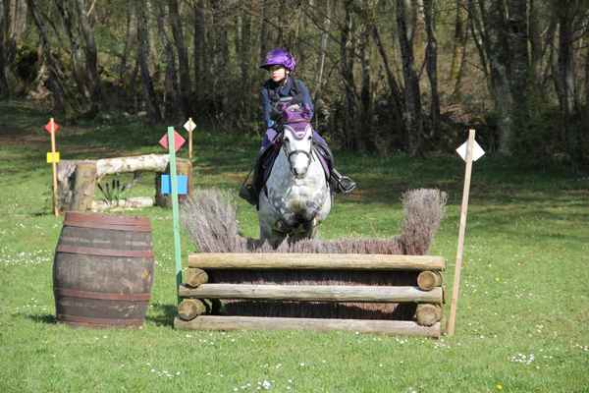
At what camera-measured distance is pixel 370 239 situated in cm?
1059

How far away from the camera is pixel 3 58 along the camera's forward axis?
54375mm

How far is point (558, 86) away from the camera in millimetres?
31250

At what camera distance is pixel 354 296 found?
32.7 ft

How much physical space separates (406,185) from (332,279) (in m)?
17.5

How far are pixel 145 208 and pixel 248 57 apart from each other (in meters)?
20.5

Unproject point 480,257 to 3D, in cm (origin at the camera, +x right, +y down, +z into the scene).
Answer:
(296, 98, 1681)

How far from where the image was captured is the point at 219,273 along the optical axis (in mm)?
10477

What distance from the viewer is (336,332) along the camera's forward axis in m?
9.85

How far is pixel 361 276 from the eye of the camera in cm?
1025

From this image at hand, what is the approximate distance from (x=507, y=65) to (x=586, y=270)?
16.7m

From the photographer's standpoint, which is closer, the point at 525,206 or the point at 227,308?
the point at 227,308

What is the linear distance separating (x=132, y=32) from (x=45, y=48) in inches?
192

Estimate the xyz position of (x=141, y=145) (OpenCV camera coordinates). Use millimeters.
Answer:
(-5530, -1831, 38312)

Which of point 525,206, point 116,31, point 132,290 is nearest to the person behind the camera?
point 132,290

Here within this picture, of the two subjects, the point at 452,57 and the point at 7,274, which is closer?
the point at 7,274

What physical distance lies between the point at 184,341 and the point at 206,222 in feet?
5.27

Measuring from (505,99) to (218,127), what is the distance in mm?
15323

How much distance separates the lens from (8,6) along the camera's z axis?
55.9m

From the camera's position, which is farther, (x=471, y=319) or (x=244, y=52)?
(x=244, y=52)

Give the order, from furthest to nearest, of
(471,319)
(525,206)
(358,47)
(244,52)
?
(244,52) > (358,47) > (525,206) > (471,319)

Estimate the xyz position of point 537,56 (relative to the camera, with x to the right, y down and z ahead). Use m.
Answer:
(8.28, -4.77, 36.03)

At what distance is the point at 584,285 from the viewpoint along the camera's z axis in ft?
47.6
